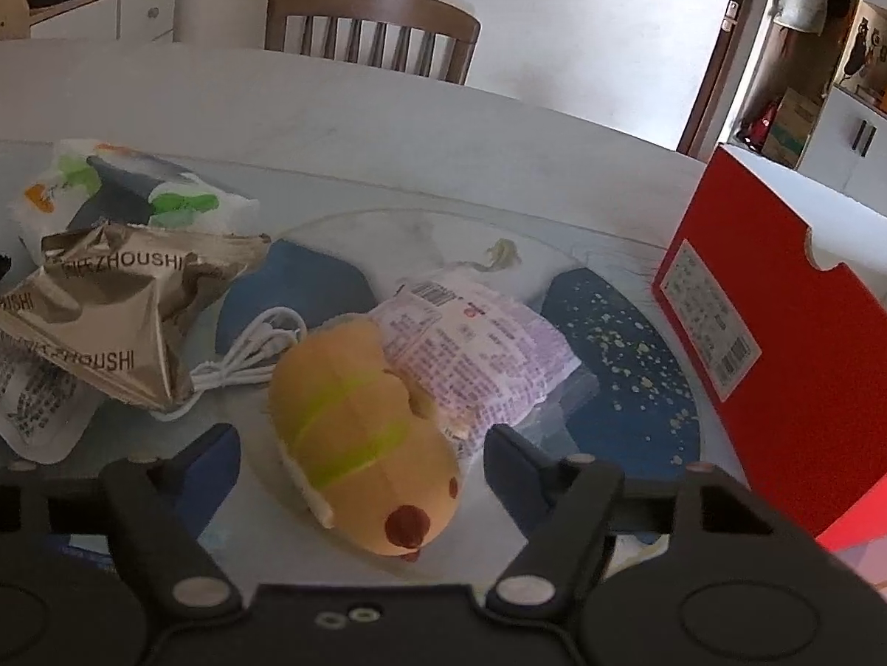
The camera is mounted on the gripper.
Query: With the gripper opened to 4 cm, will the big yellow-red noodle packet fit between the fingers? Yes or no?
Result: This image doesn't seem to have a big yellow-red noodle packet in it.
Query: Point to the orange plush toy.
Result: column 364, row 435
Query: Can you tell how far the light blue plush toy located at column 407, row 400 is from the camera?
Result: The camera can't see the light blue plush toy from here.
